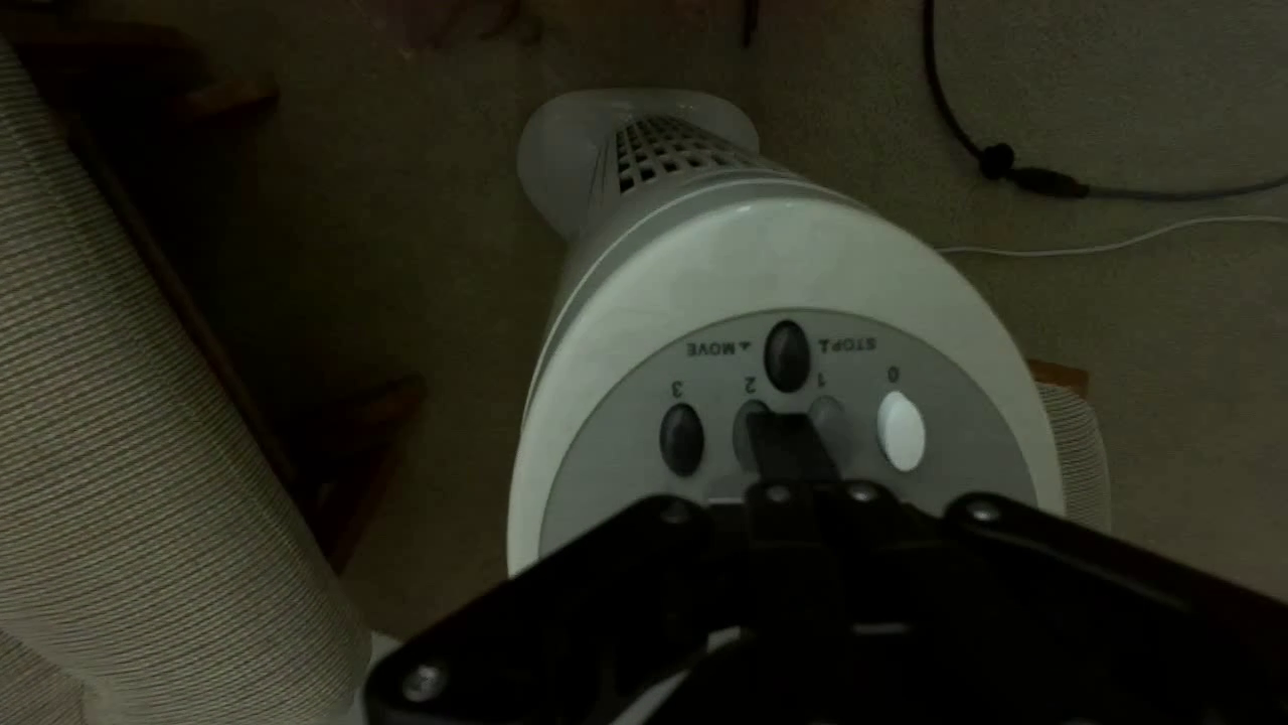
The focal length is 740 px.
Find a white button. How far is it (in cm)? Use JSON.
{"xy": [901, 426], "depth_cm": 17.6}
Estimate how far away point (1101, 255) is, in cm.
93.5
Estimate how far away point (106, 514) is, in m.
0.46
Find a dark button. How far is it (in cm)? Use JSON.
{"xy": [681, 439], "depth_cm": 17.9}
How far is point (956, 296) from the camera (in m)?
0.18
